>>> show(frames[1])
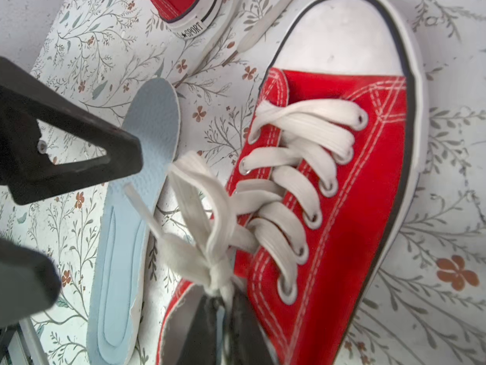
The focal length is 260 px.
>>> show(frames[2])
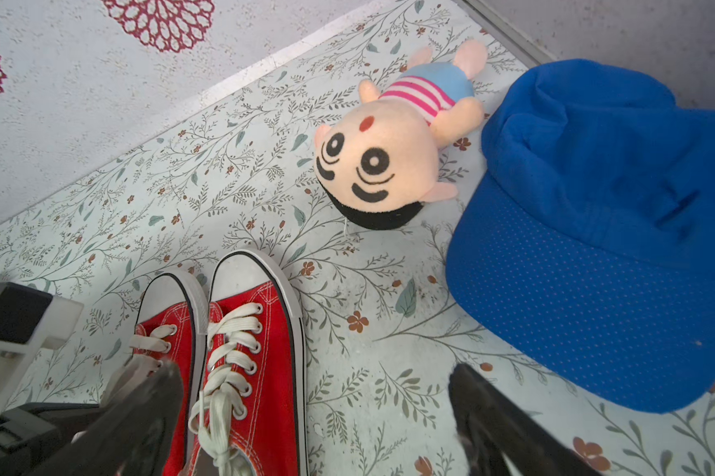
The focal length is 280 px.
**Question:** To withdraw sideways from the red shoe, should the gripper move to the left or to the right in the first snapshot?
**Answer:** Left

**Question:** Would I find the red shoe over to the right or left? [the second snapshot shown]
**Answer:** Left

